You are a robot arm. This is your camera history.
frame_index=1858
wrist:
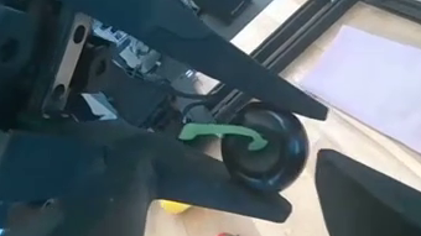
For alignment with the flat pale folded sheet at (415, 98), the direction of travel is right.
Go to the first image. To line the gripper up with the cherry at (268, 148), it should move 0.4 in right and 0.1 in up.
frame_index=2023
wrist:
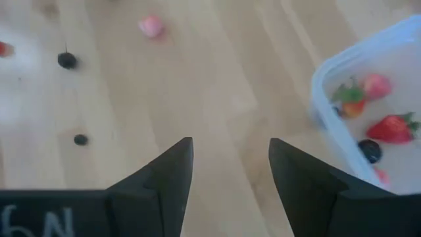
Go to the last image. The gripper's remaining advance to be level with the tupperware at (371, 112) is 5.3 in.
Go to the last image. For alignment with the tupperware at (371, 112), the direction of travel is right.
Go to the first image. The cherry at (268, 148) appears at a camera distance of 4.7 in.
